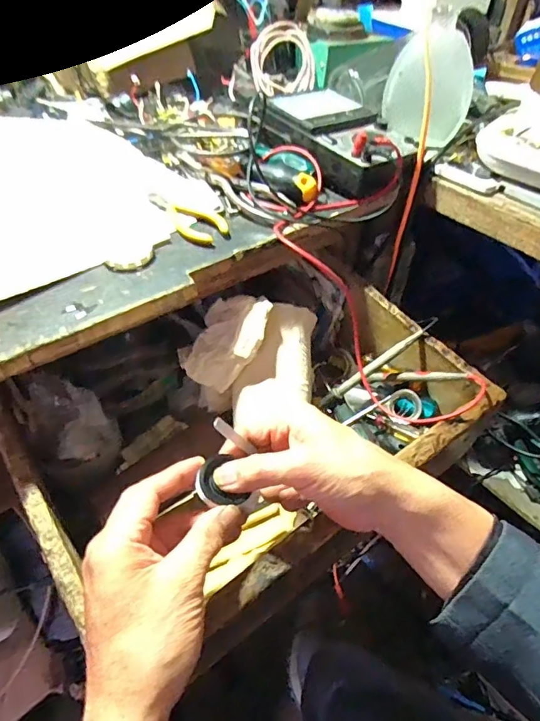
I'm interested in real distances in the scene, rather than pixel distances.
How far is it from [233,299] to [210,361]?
0.229 feet

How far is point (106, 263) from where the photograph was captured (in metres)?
0.400

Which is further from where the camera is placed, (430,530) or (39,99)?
(39,99)

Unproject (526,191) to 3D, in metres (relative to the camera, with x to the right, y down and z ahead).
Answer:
(0.258, -0.170, 0.472)

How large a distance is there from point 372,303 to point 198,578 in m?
0.348

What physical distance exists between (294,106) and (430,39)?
0.159 m

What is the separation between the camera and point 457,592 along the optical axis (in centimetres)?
30.7

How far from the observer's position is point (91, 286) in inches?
15.12

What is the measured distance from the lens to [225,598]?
0.314 meters

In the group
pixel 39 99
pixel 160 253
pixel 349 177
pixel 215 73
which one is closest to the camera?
pixel 160 253

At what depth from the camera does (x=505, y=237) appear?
19.00 inches

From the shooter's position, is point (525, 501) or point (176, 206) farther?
point (525, 501)

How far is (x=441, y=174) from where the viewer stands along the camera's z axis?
0.514 meters

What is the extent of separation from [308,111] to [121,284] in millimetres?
331

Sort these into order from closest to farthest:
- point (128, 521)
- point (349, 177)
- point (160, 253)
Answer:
point (128, 521) < point (160, 253) < point (349, 177)

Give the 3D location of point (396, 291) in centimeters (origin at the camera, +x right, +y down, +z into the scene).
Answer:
(18.2, -9.9, 67.4)

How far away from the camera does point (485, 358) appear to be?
830mm

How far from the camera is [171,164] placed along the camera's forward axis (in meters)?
0.511

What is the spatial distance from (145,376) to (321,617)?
2.348ft

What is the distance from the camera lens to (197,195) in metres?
0.473

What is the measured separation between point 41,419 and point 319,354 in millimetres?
318

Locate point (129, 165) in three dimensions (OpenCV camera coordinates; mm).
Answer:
(-149, -207, 500)

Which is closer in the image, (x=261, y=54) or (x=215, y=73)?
(x=261, y=54)
